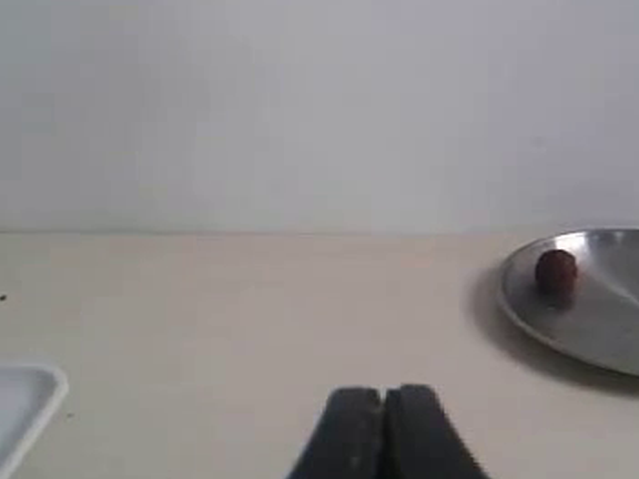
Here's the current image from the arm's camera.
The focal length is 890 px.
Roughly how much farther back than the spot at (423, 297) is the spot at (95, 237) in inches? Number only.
3.7
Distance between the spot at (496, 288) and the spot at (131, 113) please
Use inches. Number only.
12.2
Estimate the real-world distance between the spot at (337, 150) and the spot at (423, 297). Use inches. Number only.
5.8
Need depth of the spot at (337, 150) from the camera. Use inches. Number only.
27.6
